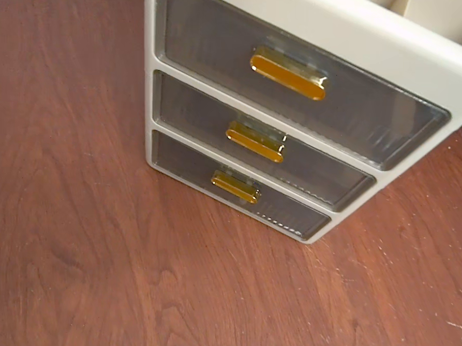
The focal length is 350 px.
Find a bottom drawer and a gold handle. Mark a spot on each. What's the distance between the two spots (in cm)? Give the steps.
Bottom drawer: pixel (183, 161), depth ≈ 35.3 cm
Gold handle: pixel (290, 73), depth ≈ 21.6 cm
Difference across the image ≈ 9.6 cm
Depth difference = 35.3 − 21.6 = 13.7 cm
Total distance = √(difference across the image² + depth difference²) = √(9.6² + 13.7²) = 16.7 cm
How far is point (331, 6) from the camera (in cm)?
18.1
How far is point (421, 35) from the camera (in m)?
0.180
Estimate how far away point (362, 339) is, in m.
0.357
